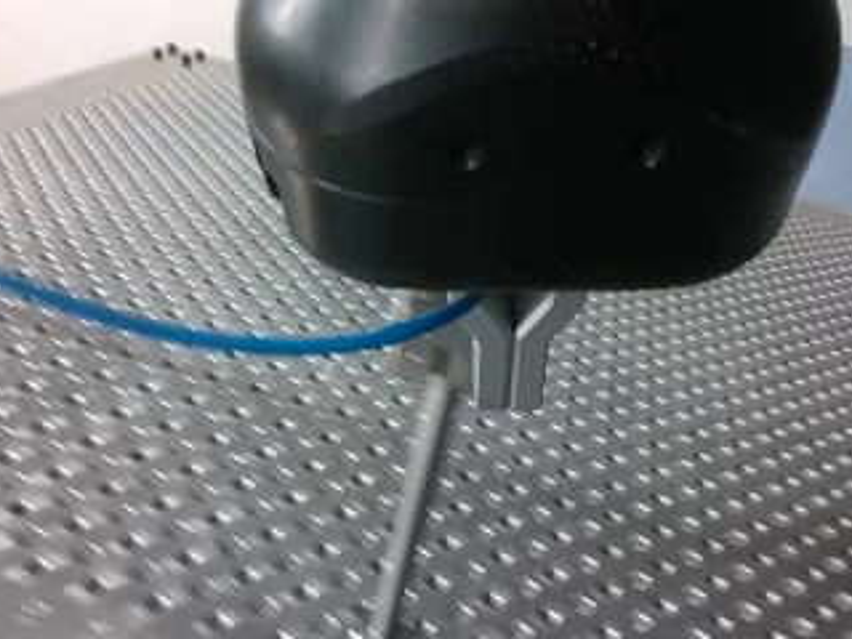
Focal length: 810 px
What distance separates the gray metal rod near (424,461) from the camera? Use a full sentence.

The camera depth at the gray metal rod near (424,461) is 21.3 cm.

